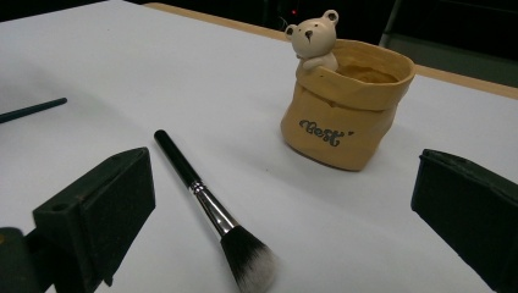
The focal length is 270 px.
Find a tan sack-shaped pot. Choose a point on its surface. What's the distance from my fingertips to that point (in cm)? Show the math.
Where the fingertips would meet: pixel (279, 161), depth ≈ 11.2 cm
Tan sack-shaped pot: pixel (345, 115), depth ≈ 17.4 cm
Forward = object depth − fingertip depth = 17.4 − 11.2 = 6.2 cm
Right of the fingertips ≈ 4.8 cm
Down from the fingertips ≈ -2.7 cm
Total distance = √(forward² + right² + down²) = √(6.2² + 4.8² + (-2.7)²) = 8.3 cm
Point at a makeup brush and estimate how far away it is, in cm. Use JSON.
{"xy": [210, 206], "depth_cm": 16.7}
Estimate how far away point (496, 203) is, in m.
0.064
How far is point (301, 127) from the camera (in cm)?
20.1
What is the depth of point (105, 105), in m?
0.269
